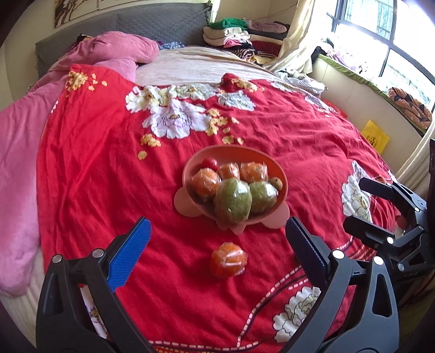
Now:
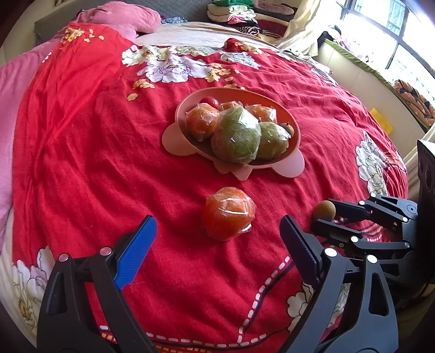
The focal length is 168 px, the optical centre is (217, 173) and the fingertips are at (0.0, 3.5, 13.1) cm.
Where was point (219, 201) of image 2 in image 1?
[221, 258]
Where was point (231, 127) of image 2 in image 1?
[228, 200]
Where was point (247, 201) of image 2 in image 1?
[240, 255]
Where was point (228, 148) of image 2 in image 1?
[226, 215]
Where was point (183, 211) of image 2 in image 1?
[196, 259]
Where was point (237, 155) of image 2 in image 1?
[233, 219]
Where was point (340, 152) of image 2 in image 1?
[325, 194]
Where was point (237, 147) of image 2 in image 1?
[233, 214]
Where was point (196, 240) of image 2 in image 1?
[206, 280]
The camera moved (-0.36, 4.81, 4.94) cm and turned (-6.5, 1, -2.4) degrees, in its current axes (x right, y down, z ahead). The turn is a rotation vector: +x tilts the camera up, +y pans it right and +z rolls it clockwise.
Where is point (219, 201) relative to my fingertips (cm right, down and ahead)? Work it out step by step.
Match in image 1: (221, 258)
Lens distortion: too large to triangulate
Depth ≈ 11.5 cm
Right of the camera = (x - centre x) × depth / focal length = (219 - 217) × 11.5 / 168 = 0.1 cm
Down from the camera = (y - centre y) × depth / focal length = (201 - 173) × 11.5 / 168 = 1.9 cm
From the fingertips = (right, down, depth) - fingertips = (0.1, 1.9, 11.5) - (0.0, 3.5, 13.1) = (0.1, -1.6, -1.6) cm
Between the fingers? no
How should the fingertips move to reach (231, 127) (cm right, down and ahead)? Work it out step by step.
Match in image 1: (228, 200)
Lens distortion: small
With the camera's turn undone = (228, 200) rotated by (6.5, -1, 2.4) degrees = (224, 181)
Parallax in y = 181 - 127 = 54 px
Pixels from centre = 181 - 173 = 8 px
Depth = (focal length × move down - pixels from centre × move ahead) / parallax = (168 × 4.81 - 8 × 4.94) / 54 = (808.08 - 39.52) / 54 = 768.56 / 54 = 14.2 cm
Right of the camera = (x - centre x) × depth / focal length = (231 - 217) × 14.2 / 168 = 1.2 cm
Down from the camera = (y - centre y) × depth / focal length = (127 - 173) × 14.2 / 168 = -3.9 cm
From the fingertips = (right, down, depth) - fingertips = (1.2, -3.9, 14.2) - (0.0, 3.5, 13.1) = (1.2, -7.4, 1.1) cm
Between the fingers? no
